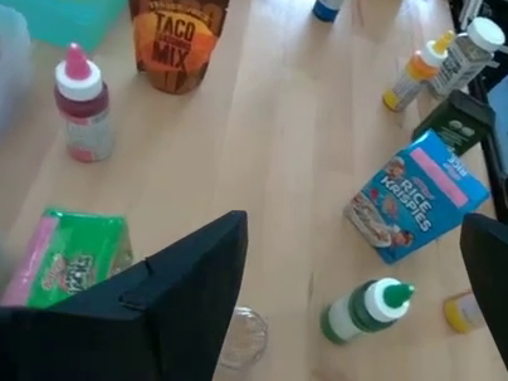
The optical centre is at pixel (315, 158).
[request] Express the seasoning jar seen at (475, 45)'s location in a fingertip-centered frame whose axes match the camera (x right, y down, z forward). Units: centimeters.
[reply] [18.2, -15.4, 37.7]
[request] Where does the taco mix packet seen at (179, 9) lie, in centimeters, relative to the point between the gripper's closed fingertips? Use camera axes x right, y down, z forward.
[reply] [-12.4, -14.4, 22.9]
